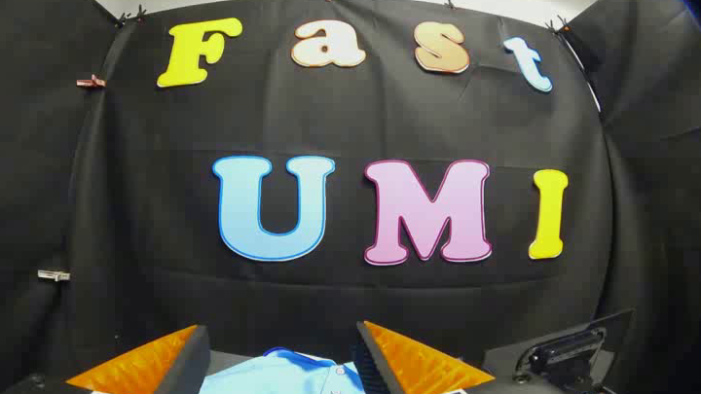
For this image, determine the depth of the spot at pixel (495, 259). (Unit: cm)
83.7
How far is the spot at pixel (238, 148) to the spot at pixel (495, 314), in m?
0.947
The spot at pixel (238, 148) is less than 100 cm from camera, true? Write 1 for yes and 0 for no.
1
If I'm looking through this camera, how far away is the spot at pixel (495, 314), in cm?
81.1
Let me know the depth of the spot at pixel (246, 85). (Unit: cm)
85.5
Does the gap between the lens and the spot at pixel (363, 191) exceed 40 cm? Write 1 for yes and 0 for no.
1
